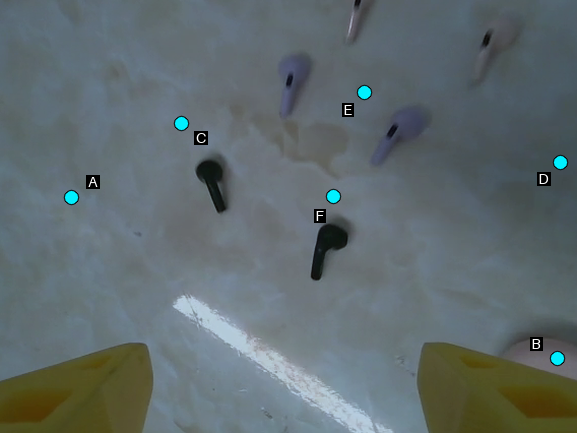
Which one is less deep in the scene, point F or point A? point F
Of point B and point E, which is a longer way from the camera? point E
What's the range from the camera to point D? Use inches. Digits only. 8
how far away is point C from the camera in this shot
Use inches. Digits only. 10
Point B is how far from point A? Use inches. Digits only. 12
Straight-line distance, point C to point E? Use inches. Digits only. 5
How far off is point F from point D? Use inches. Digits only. 4
